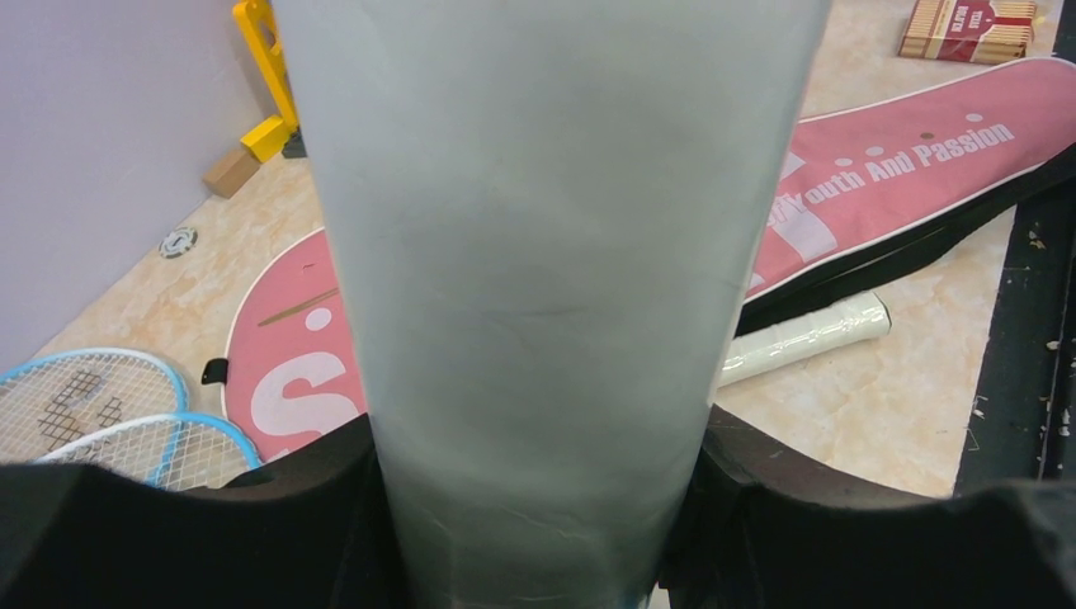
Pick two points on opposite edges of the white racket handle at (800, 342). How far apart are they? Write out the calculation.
Actual size ≈ 2.6 cm
Endpoints: (793, 319), (805, 358)
Apparent size = √((805 − 793)² + (358 − 319)²) = 41 px
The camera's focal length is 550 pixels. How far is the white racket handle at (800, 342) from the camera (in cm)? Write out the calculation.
Distance from the camera = focal length × actual size ÷ apparent size = 550 × 2.6 ÷ 41 = 34.9 cm
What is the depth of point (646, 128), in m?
0.055
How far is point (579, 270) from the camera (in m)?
0.063
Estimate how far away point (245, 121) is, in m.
0.609
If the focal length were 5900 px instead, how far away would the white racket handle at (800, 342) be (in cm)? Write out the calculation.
Distance from the camera = focal length × actual size ÷ apparent size = 5900 × 2.6 ÷ 41 = 374.1 cm
